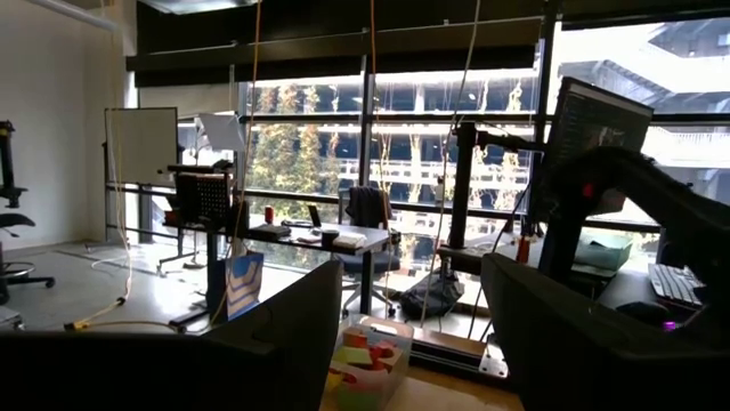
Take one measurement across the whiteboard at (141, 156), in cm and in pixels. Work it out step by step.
Real size ~ 71.8 cm
Endpoints: (141, 109), (141, 183)
Size in pixels = 183 - 109 = 74 px
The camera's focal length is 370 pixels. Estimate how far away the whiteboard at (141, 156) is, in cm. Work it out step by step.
Distance from the camera = focal length * real size / size in pixels = 370 * 71.8 / 74 = 359.0 cm
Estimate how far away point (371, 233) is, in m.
2.68
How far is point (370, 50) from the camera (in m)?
3.35
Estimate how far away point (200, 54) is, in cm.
404.2
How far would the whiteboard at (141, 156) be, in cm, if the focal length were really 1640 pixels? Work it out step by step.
Distance from the camera = focal length * real size / size in pixels = 1640 * 71.8 / 74 = 1591.2 cm
